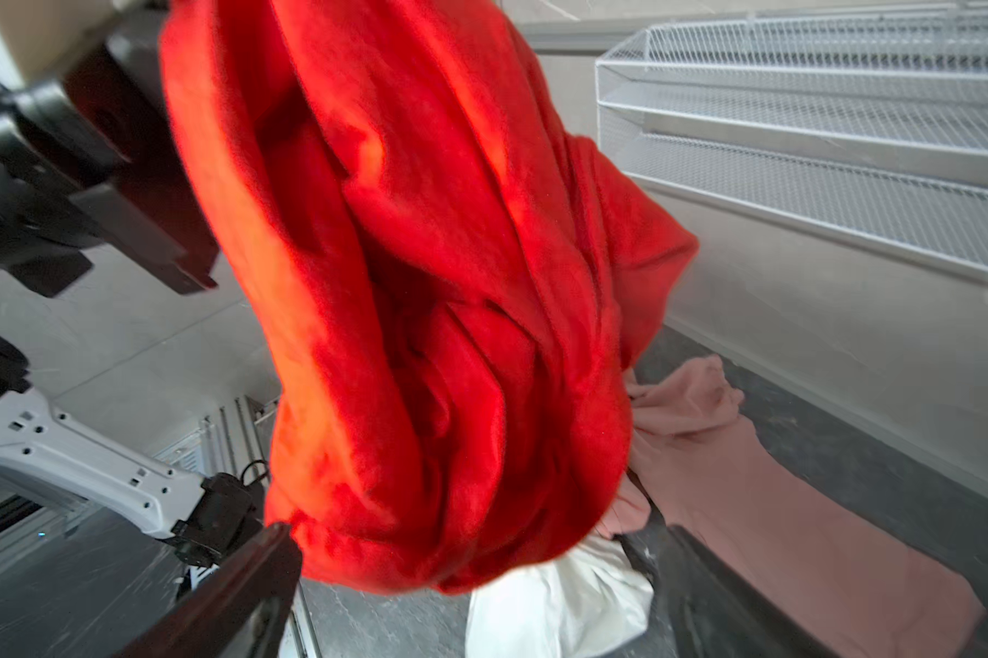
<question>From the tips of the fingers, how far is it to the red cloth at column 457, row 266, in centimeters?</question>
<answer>Approximately 7.1 cm.</answer>
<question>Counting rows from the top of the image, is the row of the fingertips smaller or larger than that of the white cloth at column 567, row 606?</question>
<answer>Smaller.</answer>
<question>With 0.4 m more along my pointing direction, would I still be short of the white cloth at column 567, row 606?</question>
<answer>No.</answer>
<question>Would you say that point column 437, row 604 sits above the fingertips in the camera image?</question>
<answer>No.</answer>
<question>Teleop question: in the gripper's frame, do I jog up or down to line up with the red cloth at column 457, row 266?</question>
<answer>Up.</answer>
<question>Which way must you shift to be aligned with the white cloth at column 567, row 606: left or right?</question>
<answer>Right.</answer>
